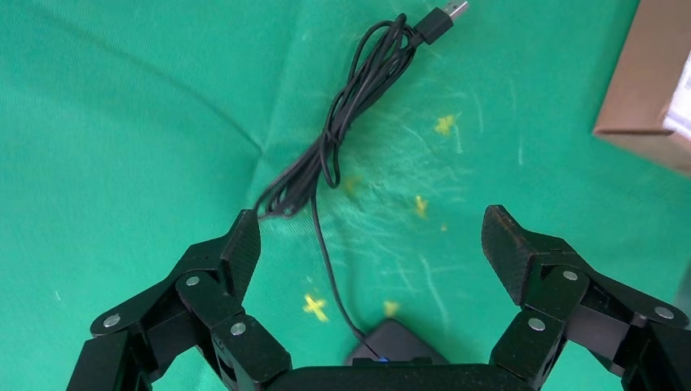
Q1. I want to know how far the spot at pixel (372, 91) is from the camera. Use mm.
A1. 217

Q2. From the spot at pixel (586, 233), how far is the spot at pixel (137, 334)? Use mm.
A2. 338

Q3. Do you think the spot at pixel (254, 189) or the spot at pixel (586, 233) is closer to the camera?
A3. spot at pixel (254, 189)

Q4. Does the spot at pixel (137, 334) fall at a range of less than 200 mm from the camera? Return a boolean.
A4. True

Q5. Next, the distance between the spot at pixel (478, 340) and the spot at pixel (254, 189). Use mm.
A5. 220

